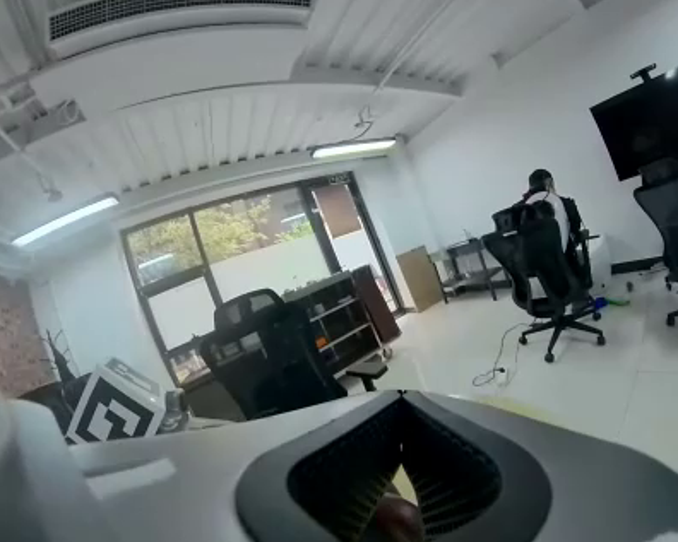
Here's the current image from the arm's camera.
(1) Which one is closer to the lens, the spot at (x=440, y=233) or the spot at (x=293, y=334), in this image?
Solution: The spot at (x=293, y=334)
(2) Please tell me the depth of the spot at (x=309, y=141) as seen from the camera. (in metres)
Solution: 3.5 m
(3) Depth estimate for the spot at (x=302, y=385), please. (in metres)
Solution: 1.2 m
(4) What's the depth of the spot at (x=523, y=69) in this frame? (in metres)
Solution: 2.0 m
